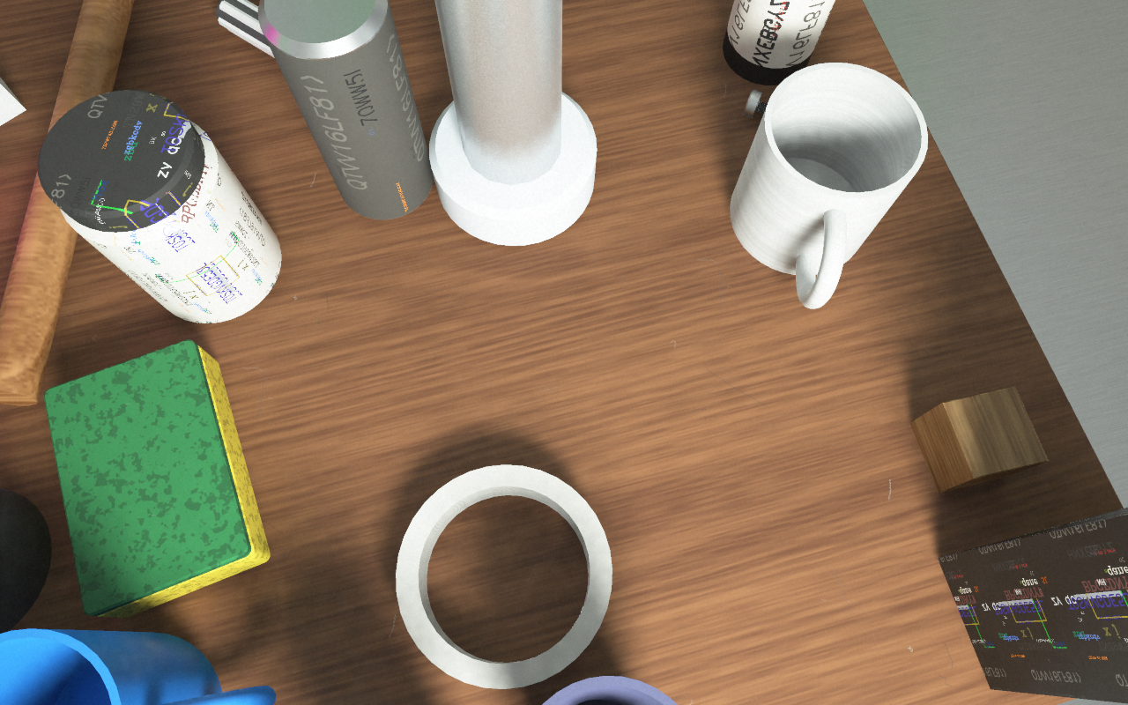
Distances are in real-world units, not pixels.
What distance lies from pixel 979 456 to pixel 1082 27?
1.33m

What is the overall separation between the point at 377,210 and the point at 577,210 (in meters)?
0.11

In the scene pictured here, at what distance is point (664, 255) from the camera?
42.6 cm

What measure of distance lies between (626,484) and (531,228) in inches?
5.54

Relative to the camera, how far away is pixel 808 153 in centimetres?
43.9

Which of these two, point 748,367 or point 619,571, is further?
point 748,367

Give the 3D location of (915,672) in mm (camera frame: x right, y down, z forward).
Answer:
(159, 145, 353)

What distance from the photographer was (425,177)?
16.54 inches

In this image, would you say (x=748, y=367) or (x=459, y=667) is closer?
(x=459, y=667)

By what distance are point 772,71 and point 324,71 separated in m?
0.27

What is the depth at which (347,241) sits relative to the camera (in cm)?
42.8

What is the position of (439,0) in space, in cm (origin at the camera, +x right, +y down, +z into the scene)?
(-4.9, -13.7, 30.3)

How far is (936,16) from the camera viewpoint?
4.329ft

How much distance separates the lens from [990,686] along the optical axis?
0.35 metres

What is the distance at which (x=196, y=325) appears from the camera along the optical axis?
1.343 feet

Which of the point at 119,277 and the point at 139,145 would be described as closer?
the point at 139,145

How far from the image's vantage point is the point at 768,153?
1.192 ft
